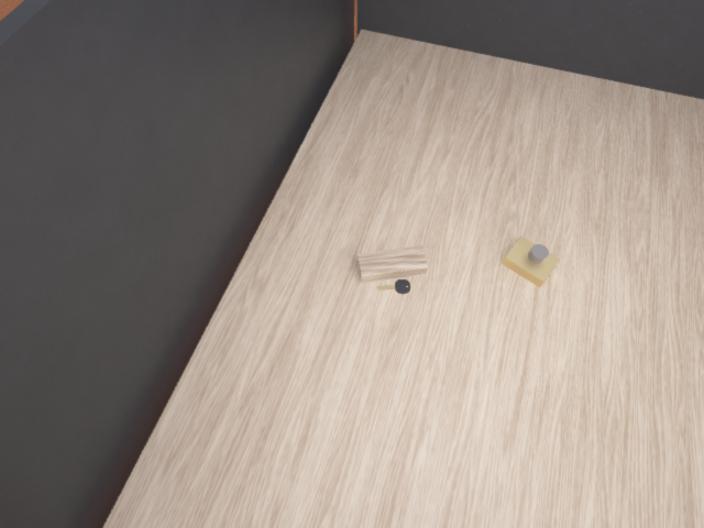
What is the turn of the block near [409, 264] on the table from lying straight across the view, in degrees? 9°
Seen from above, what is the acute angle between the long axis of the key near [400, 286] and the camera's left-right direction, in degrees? 2°
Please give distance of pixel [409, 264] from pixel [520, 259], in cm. 19 centimetres
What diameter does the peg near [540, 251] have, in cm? 3 centimetres
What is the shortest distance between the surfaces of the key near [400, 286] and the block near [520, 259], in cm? 17 centimetres
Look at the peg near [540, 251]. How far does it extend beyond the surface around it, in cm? 2 centimetres
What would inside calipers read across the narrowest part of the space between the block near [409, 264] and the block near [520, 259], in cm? 14 centimetres
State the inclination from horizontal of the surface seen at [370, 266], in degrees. 0°
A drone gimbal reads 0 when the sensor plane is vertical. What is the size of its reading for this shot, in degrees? 62°
